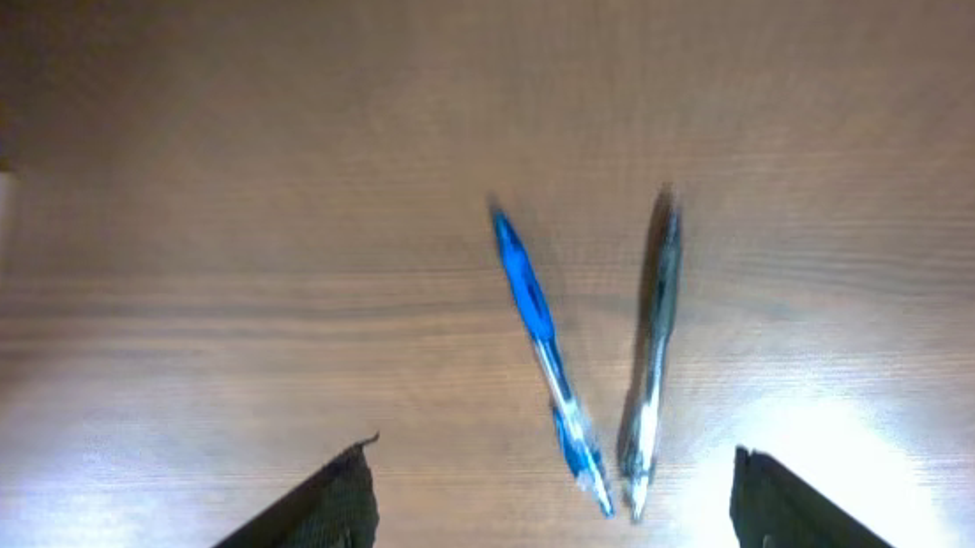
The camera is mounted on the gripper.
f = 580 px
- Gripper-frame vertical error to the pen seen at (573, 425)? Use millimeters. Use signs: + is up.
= -98
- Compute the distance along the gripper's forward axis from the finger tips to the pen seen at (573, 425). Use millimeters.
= 133
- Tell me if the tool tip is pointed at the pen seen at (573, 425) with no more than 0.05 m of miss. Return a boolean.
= false
